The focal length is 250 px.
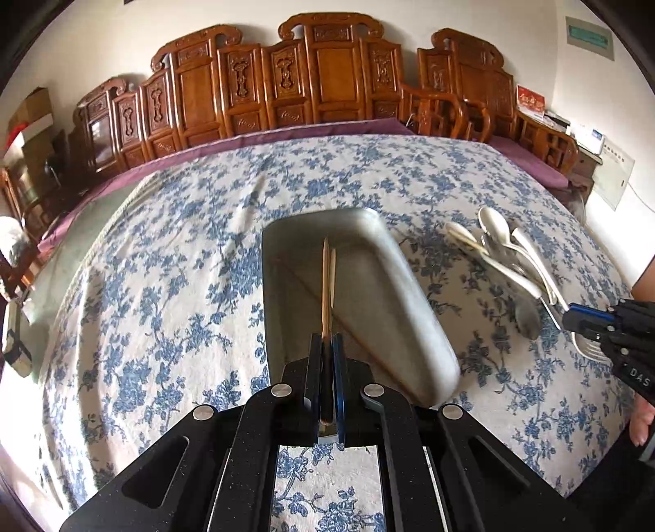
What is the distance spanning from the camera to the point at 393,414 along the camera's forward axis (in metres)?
0.06

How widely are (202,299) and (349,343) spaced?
0.17m

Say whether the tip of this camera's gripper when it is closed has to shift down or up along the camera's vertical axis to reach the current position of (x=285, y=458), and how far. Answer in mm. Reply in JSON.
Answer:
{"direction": "down", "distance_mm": 101}

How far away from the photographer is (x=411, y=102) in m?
0.93

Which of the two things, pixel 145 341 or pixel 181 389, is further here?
pixel 145 341

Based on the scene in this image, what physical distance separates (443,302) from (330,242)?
0.456ft

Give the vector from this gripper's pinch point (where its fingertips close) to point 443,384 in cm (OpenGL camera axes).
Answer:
(8.8, -4.5, -3.4)

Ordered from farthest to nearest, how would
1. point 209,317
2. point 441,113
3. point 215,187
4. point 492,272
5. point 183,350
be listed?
point 441,113 > point 215,187 > point 492,272 > point 209,317 > point 183,350

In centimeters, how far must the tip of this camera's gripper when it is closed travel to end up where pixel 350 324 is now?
10.0

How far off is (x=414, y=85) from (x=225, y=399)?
1.49m

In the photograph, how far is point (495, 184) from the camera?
41.5 cm

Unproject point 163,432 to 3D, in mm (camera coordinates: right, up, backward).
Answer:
(-145, -136, -156)

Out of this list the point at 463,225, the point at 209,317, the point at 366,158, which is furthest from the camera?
the point at 366,158

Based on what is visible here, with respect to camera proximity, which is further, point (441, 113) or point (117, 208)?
point (441, 113)

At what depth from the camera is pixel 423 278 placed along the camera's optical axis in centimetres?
26.1

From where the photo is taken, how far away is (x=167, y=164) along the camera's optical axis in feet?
2.99

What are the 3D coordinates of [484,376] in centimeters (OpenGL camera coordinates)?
(14.1, -8.8, -18.3)

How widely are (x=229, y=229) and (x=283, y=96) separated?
1025mm

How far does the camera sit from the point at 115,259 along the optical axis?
0.31 metres

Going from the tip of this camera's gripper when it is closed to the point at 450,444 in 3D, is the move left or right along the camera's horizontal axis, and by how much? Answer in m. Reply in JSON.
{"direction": "right", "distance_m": 0.033}

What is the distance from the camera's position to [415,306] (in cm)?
19.7

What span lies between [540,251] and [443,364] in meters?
0.29

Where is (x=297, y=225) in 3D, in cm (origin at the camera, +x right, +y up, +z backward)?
(-3.1, 5.6, -25.9)

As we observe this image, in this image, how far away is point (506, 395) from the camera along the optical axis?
16.7 cm

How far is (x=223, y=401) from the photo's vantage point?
7.17 inches

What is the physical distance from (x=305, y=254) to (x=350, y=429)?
0.758ft
